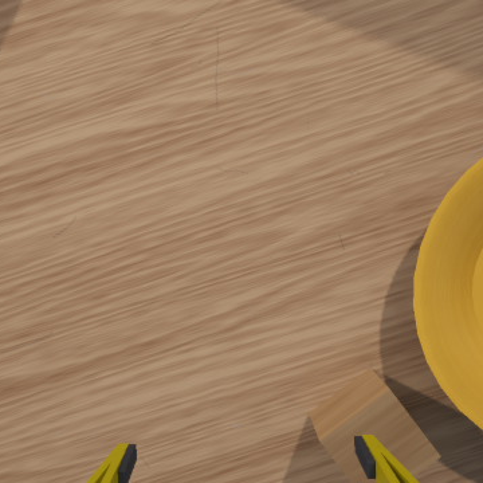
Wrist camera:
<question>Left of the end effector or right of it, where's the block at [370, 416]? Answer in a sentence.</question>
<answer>To bring the tool in line with the block at [370, 416], nudge it right.</answer>
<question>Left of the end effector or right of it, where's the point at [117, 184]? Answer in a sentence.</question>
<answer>To bring the tool in line with the point at [117, 184], nudge it left.</answer>
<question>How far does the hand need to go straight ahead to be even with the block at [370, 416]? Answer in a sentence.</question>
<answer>Along the tool axis, the block at [370, 416] sits beyond the tool tip by 0.062 m.</answer>
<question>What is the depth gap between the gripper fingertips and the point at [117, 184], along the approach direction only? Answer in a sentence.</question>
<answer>The fingertips would draw even with the point at [117, 184] after a forward move of 0.093 m.</answer>
